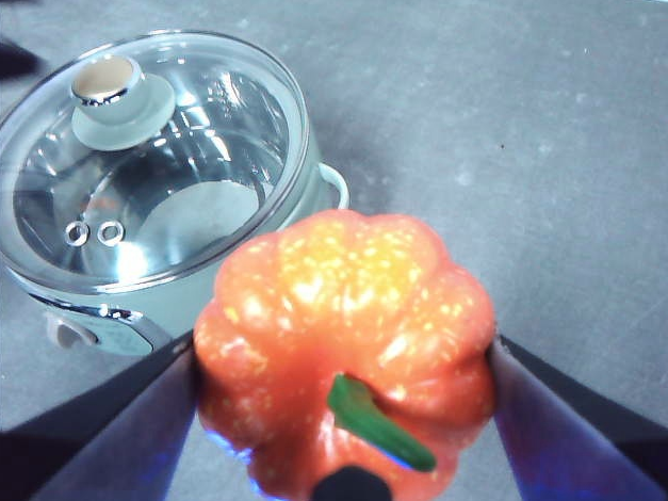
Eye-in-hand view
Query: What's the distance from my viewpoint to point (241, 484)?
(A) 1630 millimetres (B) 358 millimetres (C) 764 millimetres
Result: B
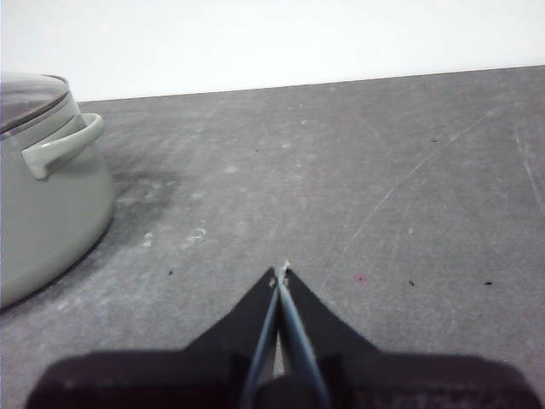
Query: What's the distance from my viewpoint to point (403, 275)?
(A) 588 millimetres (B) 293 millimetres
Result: B
